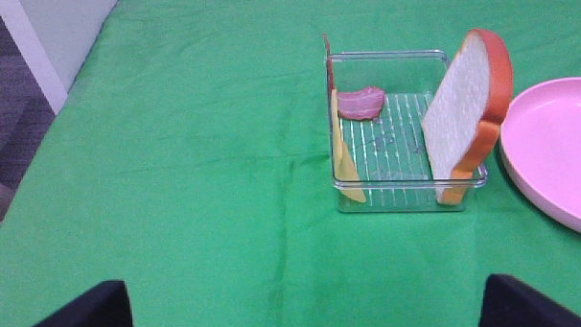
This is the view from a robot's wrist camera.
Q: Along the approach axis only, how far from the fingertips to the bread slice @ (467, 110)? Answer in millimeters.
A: Something like 290 millimeters.
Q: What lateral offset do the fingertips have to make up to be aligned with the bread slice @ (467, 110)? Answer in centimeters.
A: From here, 14.0 centimeters right.
